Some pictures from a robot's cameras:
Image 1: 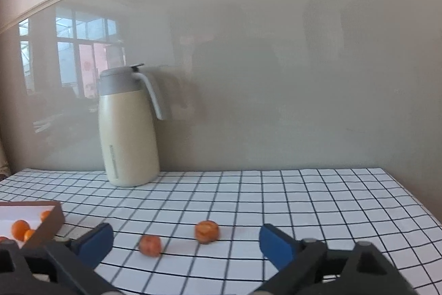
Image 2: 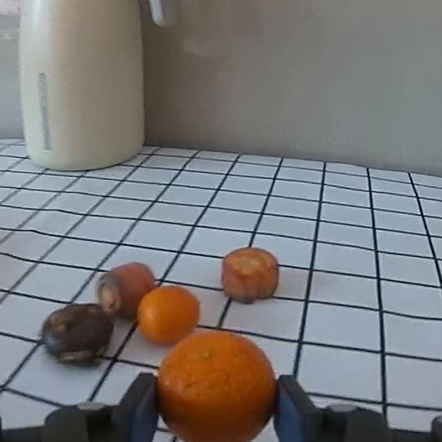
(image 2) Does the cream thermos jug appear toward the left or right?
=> left
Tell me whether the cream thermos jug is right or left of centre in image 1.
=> left
